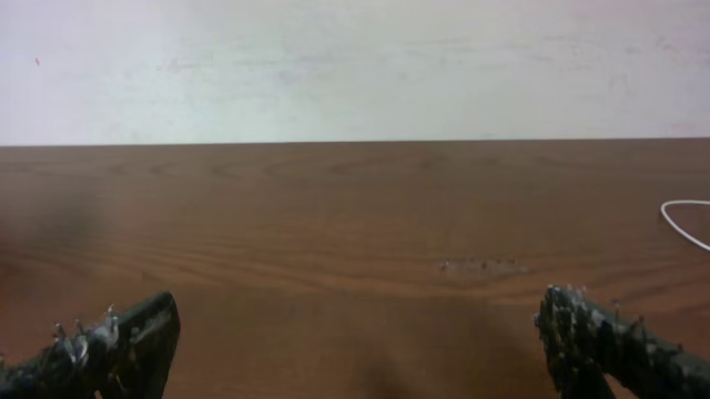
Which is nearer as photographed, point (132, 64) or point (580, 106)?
point (580, 106)

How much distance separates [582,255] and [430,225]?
15.0cm

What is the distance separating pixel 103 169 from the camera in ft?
2.045

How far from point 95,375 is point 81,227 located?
506 millimetres

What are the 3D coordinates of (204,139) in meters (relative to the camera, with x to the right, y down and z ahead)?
(-0.278, -0.111, 0.679)

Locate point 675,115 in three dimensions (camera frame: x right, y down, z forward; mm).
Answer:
(481, -122, 530)

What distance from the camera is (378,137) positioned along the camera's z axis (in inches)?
24.51

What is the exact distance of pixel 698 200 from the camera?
40.5 centimetres

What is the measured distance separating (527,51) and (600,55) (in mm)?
100

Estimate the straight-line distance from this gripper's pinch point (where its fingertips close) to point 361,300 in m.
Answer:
0.234

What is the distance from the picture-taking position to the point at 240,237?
418mm

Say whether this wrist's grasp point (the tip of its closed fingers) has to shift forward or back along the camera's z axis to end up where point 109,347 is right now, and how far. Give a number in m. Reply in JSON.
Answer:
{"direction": "back", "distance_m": 0.026}

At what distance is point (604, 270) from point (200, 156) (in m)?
0.598

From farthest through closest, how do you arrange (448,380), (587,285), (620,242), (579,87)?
1. (579,87)
2. (620,242)
3. (587,285)
4. (448,380)

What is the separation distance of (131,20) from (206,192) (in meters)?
0.326

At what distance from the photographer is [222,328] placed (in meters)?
0.309

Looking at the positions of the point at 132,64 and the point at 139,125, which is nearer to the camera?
the point at 132,64

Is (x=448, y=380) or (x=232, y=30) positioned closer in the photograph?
(x=448, y=380)

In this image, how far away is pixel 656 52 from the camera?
49.4 centimetres

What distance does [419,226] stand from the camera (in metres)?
0.407

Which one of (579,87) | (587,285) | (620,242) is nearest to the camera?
(587,285)

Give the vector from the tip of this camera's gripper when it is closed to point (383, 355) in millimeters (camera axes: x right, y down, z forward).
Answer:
(25, 86, 180)

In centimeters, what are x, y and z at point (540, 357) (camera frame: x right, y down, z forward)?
(13.8, 11.7, 26.1)

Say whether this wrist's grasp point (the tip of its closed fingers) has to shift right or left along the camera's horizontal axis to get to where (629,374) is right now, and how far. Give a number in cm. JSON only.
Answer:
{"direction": "right", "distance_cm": 5.2}

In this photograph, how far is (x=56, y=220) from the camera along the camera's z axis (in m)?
0.490

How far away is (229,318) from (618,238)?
0.386 m

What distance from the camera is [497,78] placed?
543 millimetres
